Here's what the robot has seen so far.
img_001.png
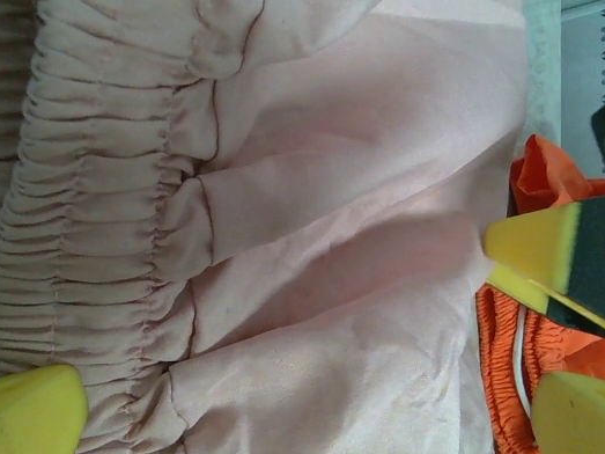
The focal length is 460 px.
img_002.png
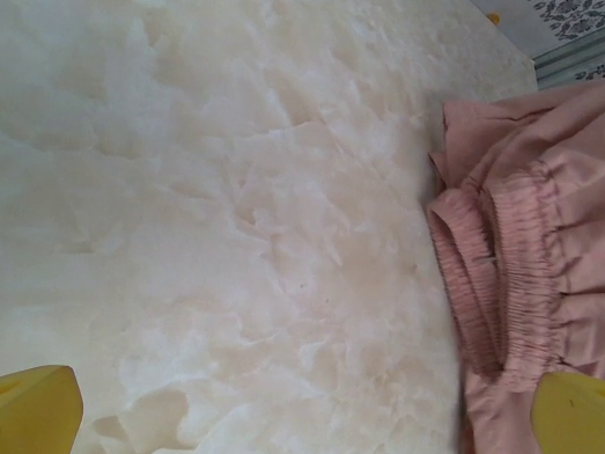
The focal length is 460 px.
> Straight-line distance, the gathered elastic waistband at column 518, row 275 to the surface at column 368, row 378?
131 mm
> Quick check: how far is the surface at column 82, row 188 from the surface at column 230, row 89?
103 mm
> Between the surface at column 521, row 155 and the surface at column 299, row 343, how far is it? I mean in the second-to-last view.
361 mm
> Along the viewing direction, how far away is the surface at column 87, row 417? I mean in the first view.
100 mm
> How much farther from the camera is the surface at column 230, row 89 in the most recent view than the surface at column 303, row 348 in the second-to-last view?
121 mm
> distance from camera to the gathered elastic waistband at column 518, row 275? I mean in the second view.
318 mm
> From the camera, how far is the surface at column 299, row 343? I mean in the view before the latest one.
131 mm
